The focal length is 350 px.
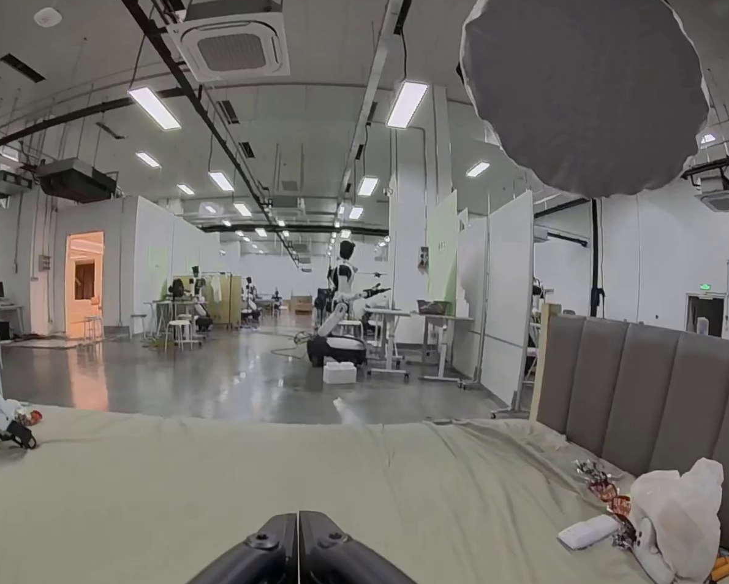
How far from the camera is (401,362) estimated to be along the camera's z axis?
4.49 metres

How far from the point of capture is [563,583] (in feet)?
1.04

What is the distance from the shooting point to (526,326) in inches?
99.06

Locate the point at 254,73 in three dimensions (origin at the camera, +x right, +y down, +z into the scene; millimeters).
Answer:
(-1032, -2383, 3183)

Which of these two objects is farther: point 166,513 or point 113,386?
point 113,386

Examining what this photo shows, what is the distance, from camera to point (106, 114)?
4.90 m

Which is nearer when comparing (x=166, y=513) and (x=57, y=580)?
(x=57, y=580)

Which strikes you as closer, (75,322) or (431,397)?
(431,397)

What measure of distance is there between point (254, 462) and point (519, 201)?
2.79 metres

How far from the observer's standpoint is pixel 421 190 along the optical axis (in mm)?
6104

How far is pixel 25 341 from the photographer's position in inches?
172.89

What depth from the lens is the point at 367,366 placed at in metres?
3.93

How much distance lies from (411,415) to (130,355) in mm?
3973

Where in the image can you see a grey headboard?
[704,391]

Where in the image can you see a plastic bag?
(671, 510)

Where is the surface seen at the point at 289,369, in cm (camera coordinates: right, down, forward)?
(-85.4, 87.9, 384.3)

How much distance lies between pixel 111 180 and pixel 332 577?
8.04 m

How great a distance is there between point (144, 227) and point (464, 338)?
20.508 feet

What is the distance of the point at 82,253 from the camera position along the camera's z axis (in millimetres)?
5677
